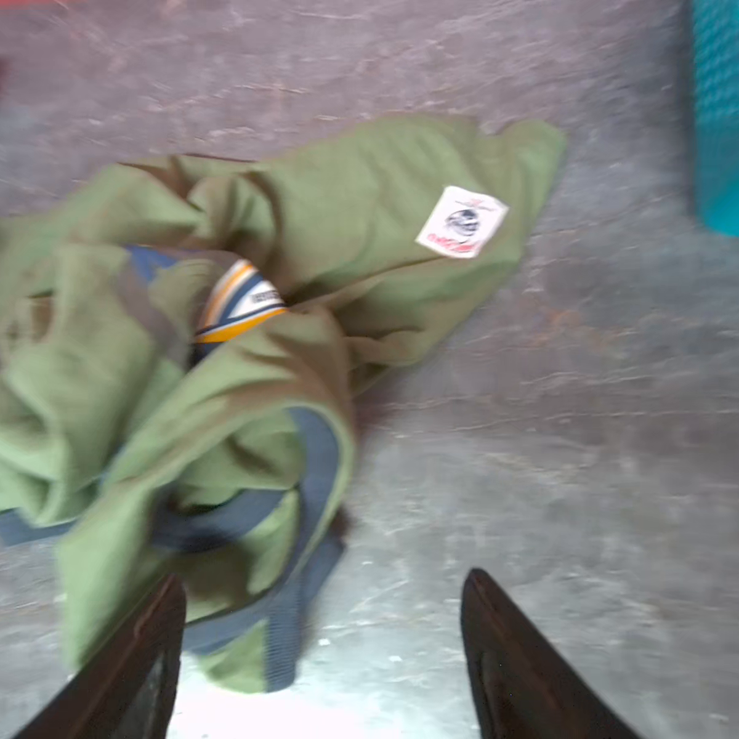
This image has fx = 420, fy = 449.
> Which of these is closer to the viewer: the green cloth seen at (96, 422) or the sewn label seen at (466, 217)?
green cloth
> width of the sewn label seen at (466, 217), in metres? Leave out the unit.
0.041
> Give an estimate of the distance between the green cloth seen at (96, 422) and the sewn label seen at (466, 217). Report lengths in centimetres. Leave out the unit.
24.2
